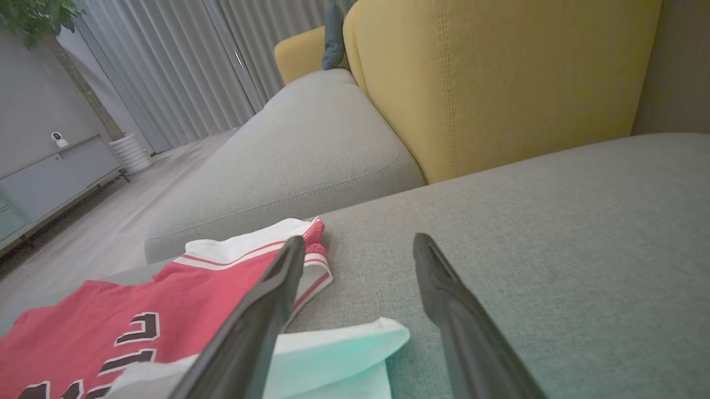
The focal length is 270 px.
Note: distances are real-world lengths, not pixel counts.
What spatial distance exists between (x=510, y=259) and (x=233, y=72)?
3790mm

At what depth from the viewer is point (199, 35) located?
9.630 ft

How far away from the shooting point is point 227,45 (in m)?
3.014

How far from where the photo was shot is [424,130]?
1.476 feet

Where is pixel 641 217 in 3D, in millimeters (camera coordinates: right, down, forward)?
(194, -3, 178)

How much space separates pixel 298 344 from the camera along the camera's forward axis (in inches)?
5.30

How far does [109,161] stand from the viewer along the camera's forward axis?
2.496 meters

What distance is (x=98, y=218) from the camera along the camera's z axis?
6.305ft

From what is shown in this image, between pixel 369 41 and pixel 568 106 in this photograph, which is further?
pixel 369 41

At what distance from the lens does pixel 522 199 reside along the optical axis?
9.12 inches

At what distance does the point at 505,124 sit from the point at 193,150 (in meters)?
3.368

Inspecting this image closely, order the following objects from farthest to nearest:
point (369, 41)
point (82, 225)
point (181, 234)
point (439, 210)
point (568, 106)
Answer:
point (82, 225), point (369, 41), point (181, 234), point (568, 106), point (439, 210)

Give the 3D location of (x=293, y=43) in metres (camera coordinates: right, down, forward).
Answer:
(-0.532, -1.524, 2.308)

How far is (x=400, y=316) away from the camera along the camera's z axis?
0.533 feet

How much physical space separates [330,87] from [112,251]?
1371mm

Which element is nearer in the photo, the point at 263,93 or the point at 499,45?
the point at 499,45

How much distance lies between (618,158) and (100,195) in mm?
3568

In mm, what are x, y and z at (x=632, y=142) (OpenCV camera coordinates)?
(303, -86, 286)

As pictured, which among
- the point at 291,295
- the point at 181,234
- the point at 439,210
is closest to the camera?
the point at 291,295

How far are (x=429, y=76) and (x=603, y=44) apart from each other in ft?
0.689

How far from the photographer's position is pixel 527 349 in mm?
129

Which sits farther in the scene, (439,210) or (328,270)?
(439,210)

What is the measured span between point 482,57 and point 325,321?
348 millimetres
